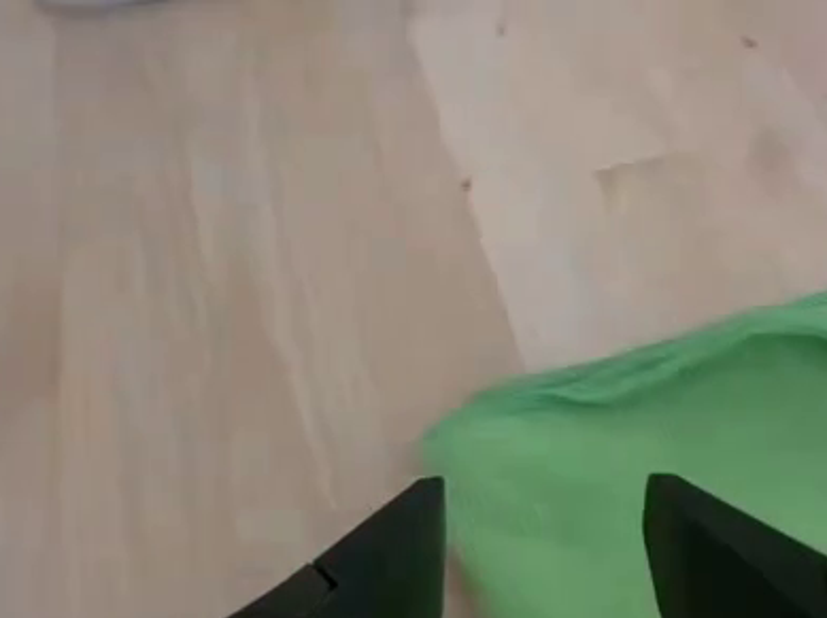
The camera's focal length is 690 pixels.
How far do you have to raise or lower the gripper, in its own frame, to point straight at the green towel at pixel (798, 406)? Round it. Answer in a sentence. The up/down offset of the green towel at pixel (798, 406) from the tool axis, in the gripper frame, is 2 cm down.
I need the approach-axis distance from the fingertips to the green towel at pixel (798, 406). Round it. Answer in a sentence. Along where the gripper points, the separation between its tips and the green towel is 9 cm.
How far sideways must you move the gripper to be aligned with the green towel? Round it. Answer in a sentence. The horizontal offset in the image from the tool tip to the green towel is 8 cm to the right.
